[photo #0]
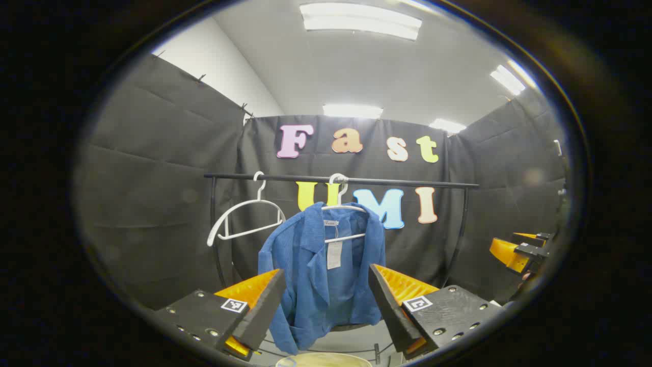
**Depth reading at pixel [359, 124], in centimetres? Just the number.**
124.0

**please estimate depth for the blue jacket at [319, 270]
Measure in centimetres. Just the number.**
33.7

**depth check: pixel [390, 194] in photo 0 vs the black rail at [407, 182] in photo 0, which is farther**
pixel [390, 194] in photo 0

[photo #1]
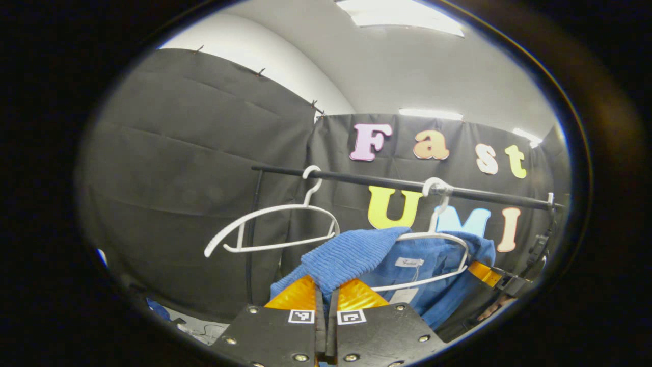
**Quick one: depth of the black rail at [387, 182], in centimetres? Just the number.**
26.2

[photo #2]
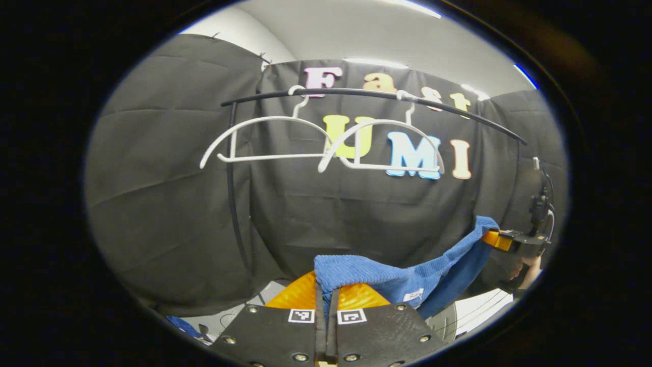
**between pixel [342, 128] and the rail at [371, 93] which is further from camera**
pixel [342, 128]

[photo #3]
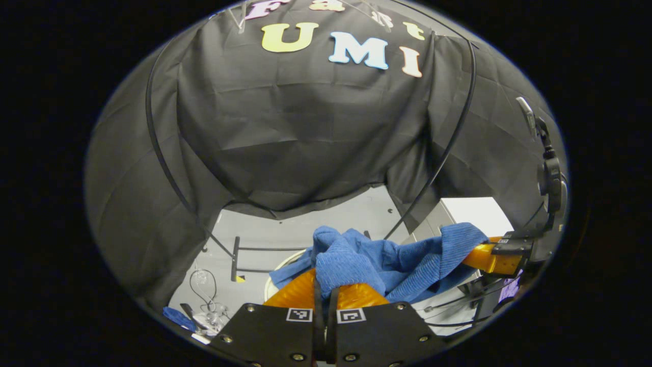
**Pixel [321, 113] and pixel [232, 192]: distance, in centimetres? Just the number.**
85.7

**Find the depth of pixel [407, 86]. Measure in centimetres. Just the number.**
75.4

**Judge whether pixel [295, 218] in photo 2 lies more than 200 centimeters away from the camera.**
no

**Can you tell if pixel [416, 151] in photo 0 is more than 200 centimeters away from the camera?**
no

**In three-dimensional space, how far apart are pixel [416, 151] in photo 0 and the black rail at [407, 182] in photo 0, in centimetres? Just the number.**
78.4

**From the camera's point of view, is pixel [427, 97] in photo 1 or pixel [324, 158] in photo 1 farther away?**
pixel [427, 97] in photo 1

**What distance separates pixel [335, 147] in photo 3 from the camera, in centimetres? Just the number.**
95.9

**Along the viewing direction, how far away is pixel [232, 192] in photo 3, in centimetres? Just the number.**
103.2

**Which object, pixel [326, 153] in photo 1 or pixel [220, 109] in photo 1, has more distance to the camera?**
pixel [326, 153] in photo 1

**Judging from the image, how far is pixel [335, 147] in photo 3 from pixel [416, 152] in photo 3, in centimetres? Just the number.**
75.3

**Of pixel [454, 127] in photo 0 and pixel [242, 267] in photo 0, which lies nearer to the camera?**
pixel [242, 267] in photo 0

